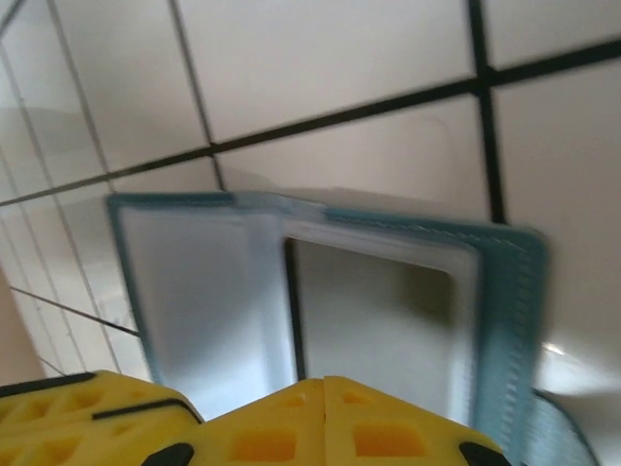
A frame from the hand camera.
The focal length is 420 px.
Question: Is pixel column 392, row 140 in front of pixel column 596, row 95, as seen from the camera?
Answer: no

Question: Which sits in front relative to the camera, pixel column 97, row 265 or pixel column 502, row 239?
Answer: Between pixel column 97, row 265 and pixel column 502, row 239, the one closer to the camera is pixel column 502, row 239.

Question: Let me check the distance from pixel column 97, row 265 to pixel column 349, row 143. No need to be exact.
Answer: The distance separating pixel column 97, row 265 and pixel column 349, row 143 is roughly 23cm.

Question: Is the camera more than 7cm away from pixel column 349, row 143?
Answer: yes

